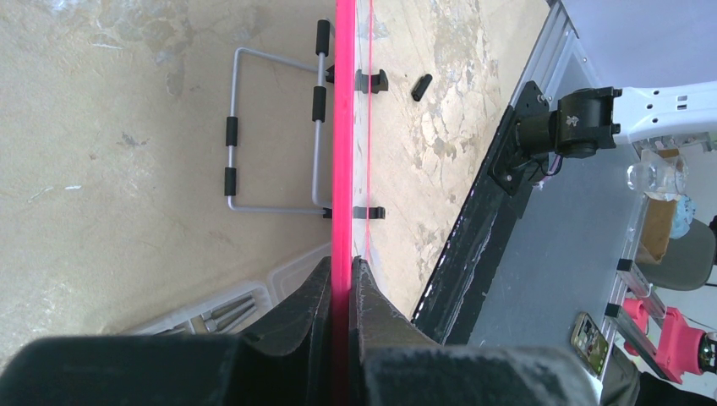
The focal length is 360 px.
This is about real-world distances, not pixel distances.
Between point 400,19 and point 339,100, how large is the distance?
41.1 cm

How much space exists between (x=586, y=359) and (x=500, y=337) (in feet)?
0.981

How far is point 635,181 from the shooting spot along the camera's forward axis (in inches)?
34.18

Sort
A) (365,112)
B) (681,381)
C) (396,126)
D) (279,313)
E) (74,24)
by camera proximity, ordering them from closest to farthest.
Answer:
(279,313), (74,24), (365,112), (396,126), (681,381)

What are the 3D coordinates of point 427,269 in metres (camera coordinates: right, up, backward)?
(0.085, -0.085, -0.491)

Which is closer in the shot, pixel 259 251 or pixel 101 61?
pixel 101 61

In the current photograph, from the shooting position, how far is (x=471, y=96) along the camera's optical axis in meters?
0.541

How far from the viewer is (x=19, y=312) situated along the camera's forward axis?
0.256 metres

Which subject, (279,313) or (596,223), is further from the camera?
(596,223)

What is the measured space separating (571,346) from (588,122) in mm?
467

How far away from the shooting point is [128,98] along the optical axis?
293 mm

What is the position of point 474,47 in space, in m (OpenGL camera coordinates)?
(0.167, 0.239, -0.546)

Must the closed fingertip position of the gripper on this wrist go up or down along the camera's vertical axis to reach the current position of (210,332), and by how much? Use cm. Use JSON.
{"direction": "down", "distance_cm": 9.0}

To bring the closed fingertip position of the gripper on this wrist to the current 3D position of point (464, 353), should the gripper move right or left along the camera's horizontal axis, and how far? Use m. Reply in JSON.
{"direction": "right", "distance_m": 0.017}

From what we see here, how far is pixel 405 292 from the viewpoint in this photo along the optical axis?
470 mm

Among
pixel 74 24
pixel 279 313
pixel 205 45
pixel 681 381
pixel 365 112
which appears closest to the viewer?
pixel 279 313

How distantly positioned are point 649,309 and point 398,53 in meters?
0.929

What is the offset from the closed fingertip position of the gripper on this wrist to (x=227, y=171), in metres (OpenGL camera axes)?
(-0.118, 0.057, -0.187)

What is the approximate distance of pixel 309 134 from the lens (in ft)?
1.269

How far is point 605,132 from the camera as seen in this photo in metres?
0.458

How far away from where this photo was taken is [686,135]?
43.9 centimetres

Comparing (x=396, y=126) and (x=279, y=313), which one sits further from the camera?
(x=396, y=126)

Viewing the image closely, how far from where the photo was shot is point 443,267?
50.6 cm

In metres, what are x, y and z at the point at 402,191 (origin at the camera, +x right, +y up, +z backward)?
(0.049, 0.019, -0.466)

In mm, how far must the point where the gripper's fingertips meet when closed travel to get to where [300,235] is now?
240

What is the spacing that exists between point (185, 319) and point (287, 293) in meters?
0.096

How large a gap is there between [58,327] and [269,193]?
19.3 cm
